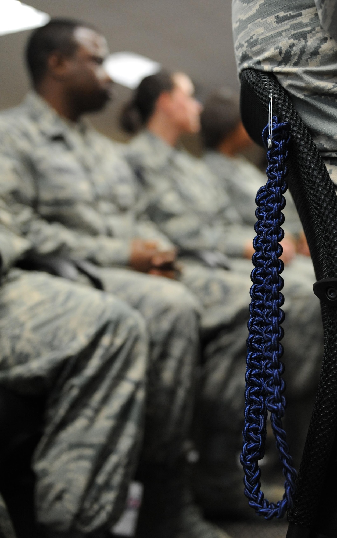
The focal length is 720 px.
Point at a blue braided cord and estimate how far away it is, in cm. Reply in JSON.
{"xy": [267, 334], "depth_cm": 60.4}
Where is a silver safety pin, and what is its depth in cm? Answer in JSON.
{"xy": [270, 121], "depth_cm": 61.2}
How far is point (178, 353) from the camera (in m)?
0.902
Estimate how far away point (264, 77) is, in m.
0.618
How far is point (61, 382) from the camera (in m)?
0.793
